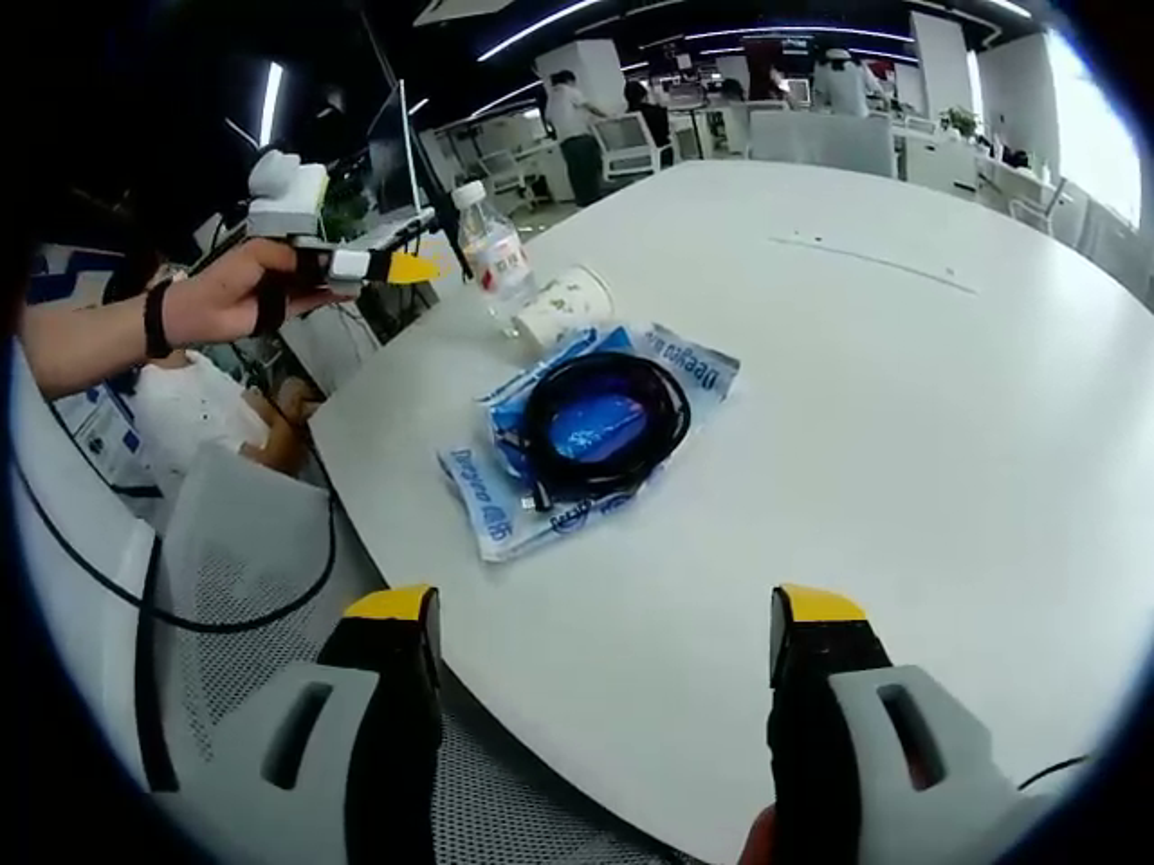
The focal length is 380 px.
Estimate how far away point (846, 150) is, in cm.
68.6
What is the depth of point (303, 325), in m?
1.284
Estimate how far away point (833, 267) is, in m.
0.357
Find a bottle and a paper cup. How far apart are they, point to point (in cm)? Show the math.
Bottle: pixel (491, 242), depth ≈ 33.2 cm
Paper cup: pixel (574, 301), depth ≈ 33.2 cm
Difference across the image ≈ 10.6 cm
Depth difference = 33.2 - 33.2 = 0.0 cm
Straight-line distance = √(difference across the image² + depth difference²) = √(10.6² + 0.0²) = 10.6 cm
